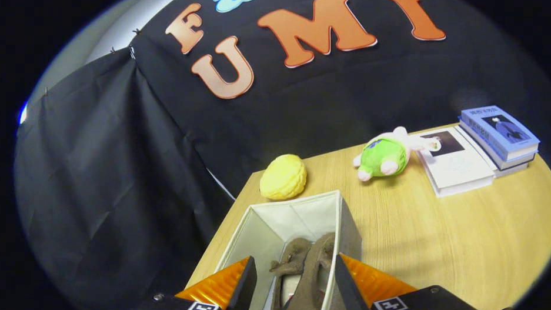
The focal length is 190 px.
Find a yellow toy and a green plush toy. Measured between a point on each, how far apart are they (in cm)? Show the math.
Yellow toy: pixel (284, 178), depth ≈ 58.5 cm
Green plush toy: pixel (380, 160), depth ≈ 42.1 cm
Offset in the image plane ≈ 23.8 cm
Depth offset = 58.5 - 42.1 = 16.4 cm
Total distance = √(offset in the image plane² + depth offset²) = √(23.8² + 16.4²) = 28.9 cm
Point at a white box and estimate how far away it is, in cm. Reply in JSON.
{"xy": [313, 216], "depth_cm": 34.2}
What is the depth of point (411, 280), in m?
0.248
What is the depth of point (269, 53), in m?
0.590
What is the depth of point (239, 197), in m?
0.799
